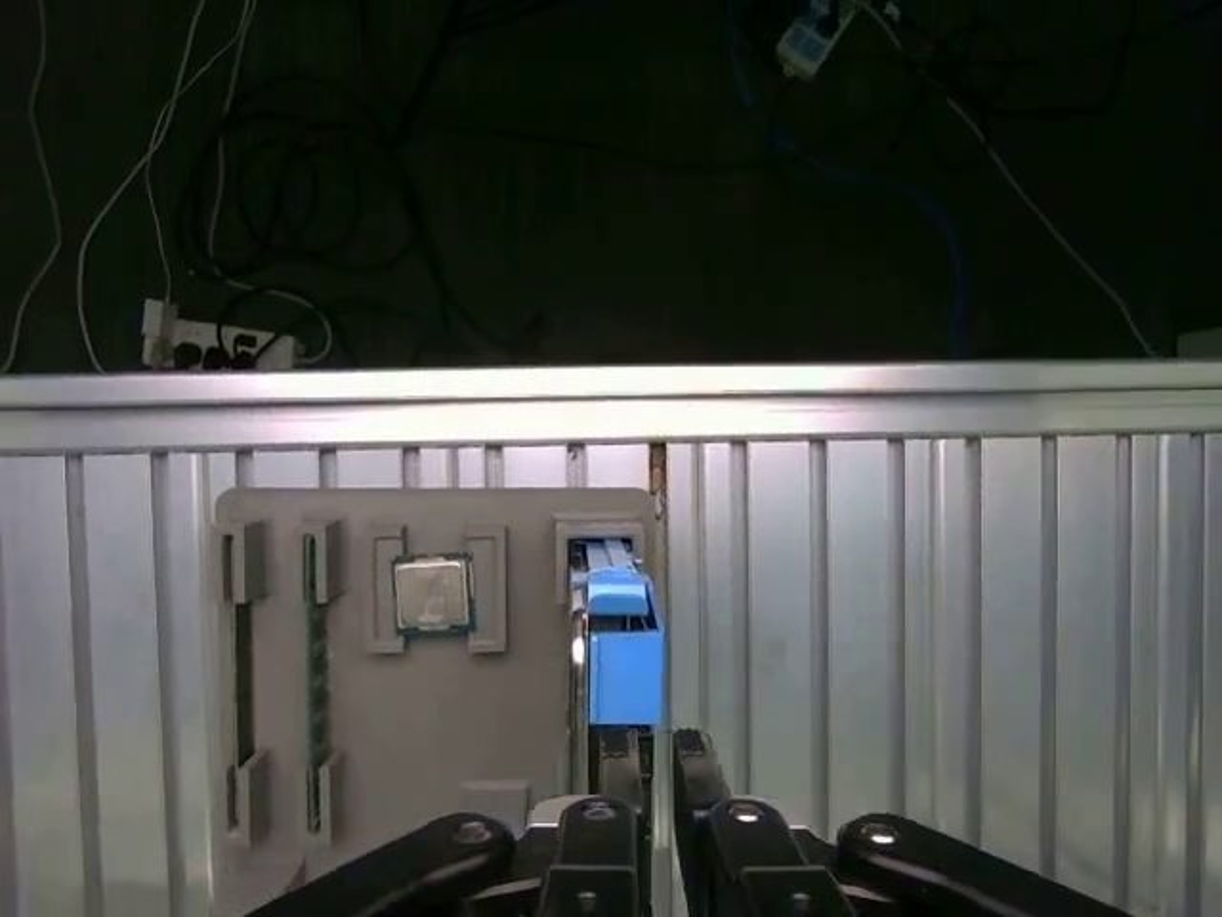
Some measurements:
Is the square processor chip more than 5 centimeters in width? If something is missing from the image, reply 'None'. No
